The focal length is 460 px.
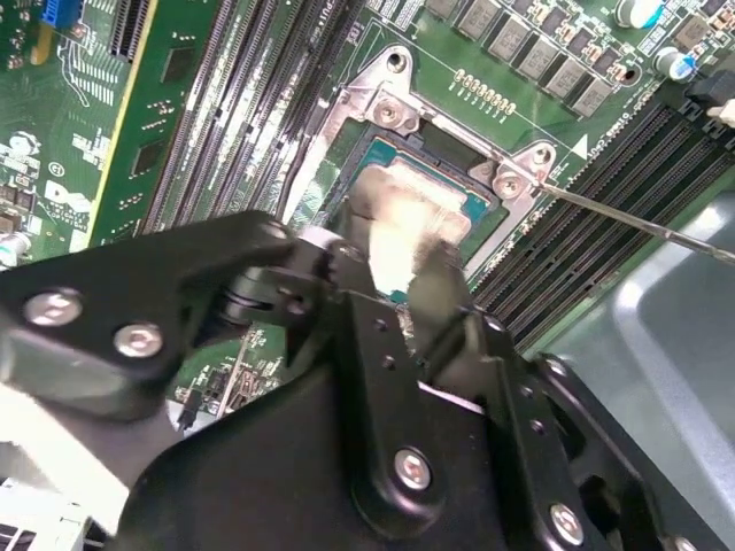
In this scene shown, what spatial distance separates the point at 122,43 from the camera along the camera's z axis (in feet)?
0.399

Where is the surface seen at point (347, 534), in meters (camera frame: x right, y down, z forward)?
(-0.002, 0.033, 0.057)

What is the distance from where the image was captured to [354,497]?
0.202 ft

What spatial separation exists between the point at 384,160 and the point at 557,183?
0.060 m

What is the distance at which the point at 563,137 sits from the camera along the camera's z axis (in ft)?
0.473

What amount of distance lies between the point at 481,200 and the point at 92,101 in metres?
0.128

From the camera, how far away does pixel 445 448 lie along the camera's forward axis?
7.8cm

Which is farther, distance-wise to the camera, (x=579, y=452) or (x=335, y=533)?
(x=579, y=452)

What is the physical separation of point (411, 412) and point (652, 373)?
4.80 inches

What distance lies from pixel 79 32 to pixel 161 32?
4.6 cm

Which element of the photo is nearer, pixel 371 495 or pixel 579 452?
pixel 371 495

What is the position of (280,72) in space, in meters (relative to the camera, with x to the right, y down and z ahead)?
(-0.025, -0.059, 0.133)

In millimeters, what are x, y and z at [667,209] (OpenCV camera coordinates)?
(105, -22, 157)

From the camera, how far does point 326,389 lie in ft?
0.252

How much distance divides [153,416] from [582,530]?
65 millimetres

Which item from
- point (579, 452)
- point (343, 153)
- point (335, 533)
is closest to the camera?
point (335, 533)

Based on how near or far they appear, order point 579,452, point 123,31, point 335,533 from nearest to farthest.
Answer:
1. point 335,533
2. point 579,452
3. point 123,31

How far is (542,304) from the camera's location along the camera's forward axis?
0.183 m

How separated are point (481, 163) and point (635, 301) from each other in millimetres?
84

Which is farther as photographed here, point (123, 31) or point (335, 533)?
point (123, 31)

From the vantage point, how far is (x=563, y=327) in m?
0.190

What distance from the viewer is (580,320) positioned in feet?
0.614

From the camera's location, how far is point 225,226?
9.8cm
